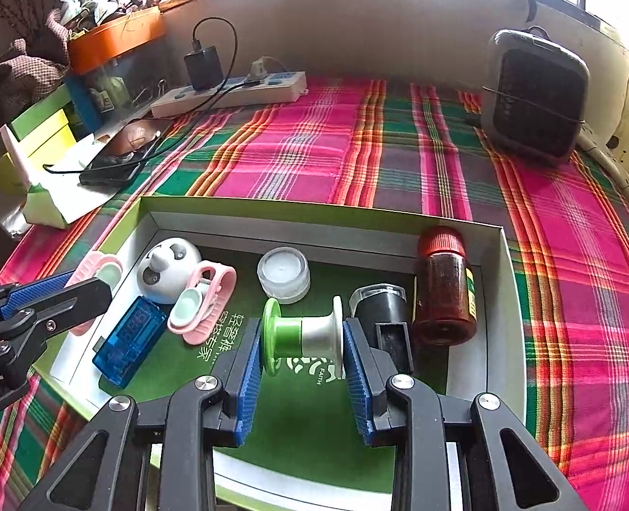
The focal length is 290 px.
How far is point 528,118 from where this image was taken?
0.690 ft

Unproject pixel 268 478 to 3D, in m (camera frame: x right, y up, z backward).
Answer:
(-0.019, -0.100, -0.101)

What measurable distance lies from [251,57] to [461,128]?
40.3 cm

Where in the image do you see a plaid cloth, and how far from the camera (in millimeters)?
(350, 149), 258 millimeters

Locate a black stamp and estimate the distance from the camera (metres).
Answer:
[385,317], 0.126 metres

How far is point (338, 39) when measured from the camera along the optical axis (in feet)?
1.272

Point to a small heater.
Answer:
(535, 97)

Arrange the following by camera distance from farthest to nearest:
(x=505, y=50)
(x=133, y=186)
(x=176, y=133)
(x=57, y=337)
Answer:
(x=176, y=133), (x=133, y=186), (x=505, y=50), (x=57, y=337)

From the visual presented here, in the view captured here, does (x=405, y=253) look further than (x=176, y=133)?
No

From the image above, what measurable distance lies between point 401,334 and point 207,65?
437 mm

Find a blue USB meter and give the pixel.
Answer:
(129, 344)

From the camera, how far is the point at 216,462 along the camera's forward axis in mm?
106

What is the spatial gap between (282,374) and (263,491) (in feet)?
0.196

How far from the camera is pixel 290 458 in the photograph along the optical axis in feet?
0.353

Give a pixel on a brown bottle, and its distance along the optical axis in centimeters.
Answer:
[445, 296], 12.0 centimeters

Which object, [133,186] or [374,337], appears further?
[133,186]

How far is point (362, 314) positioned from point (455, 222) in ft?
0.228

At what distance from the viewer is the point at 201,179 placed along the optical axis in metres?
0.248

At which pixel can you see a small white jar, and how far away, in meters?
(283, 275), 0.150 meters

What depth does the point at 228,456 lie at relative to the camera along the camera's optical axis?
0.355ft

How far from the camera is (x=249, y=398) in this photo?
0.079 meters

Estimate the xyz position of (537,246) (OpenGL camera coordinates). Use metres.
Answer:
(0.164, 0.006, -0.169)

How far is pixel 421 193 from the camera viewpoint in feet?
0.695
